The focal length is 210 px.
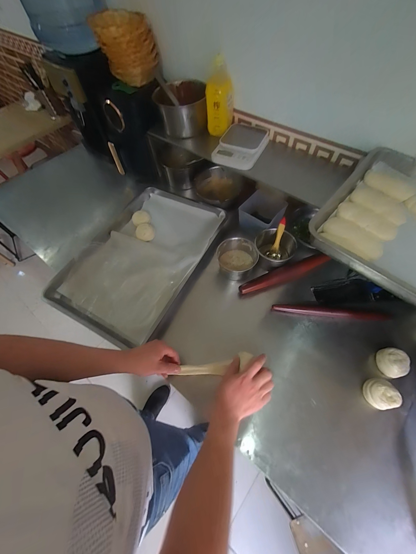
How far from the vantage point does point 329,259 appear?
26.92 inches

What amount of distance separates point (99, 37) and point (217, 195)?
624mm

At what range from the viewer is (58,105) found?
1.444 metres

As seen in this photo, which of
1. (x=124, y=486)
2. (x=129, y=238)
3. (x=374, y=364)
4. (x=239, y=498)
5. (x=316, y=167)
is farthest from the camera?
(x=239, y=498)

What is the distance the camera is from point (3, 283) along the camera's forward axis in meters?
1.814

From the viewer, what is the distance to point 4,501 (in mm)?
166

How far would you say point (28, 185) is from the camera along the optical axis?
1.512 meters

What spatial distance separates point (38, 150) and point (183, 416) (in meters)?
2.431

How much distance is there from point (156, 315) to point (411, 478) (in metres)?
0.741

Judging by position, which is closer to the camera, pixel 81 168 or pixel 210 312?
pixel 210 312

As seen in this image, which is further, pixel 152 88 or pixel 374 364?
pixel 152 88

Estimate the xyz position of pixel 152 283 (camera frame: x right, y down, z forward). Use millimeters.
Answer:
(-179, 22, 693)

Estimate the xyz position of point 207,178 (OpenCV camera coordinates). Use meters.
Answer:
(-0.003, -0.418, 0.903)

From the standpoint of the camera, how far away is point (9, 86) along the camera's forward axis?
1.802m

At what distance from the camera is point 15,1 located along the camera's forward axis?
3.110ft

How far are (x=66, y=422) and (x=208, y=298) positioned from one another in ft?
1.805

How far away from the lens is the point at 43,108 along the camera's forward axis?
1.534 meters

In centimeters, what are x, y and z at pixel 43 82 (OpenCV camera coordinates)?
(-102.5, -120.9, 132.8)

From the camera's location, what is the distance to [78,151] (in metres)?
1.163

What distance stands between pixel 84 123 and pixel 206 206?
73.1 centimetres

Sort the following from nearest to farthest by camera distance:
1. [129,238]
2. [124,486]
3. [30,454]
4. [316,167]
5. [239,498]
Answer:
[30,454], [124,486], [316,167], [129,238], [239,498]

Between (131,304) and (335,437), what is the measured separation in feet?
2.141

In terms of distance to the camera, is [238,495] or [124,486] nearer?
[124,486]
